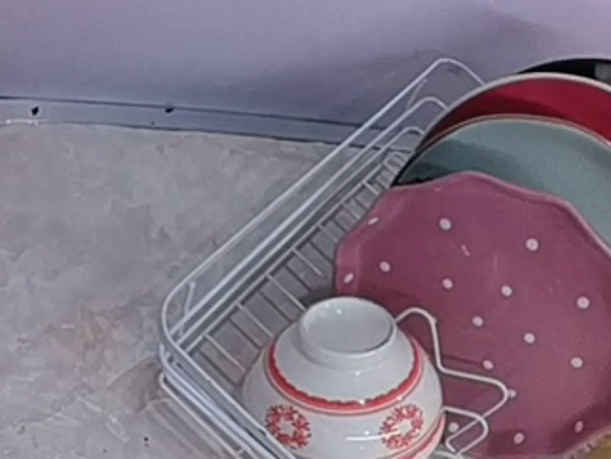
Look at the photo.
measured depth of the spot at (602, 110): 359 mm
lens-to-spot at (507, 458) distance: 398 mm
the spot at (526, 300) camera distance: 359 mm
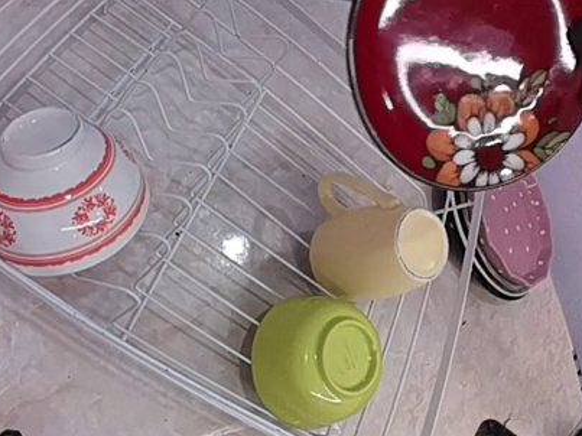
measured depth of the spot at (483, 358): 580 mm
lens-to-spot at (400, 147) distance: 256 mm
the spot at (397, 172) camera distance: 584 mm
